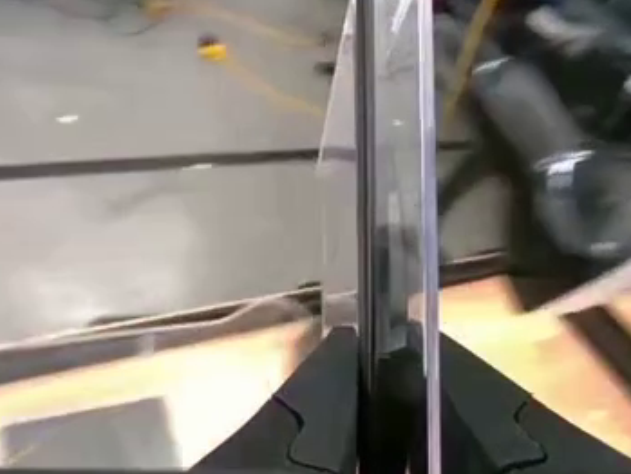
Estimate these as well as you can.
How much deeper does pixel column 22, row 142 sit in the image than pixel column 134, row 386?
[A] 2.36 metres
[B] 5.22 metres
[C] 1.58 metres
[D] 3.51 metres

C

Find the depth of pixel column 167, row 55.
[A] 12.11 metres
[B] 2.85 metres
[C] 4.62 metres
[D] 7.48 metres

B

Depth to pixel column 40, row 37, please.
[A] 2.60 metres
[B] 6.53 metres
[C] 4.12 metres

A

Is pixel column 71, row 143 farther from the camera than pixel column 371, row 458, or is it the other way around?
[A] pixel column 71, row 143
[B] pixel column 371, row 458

A

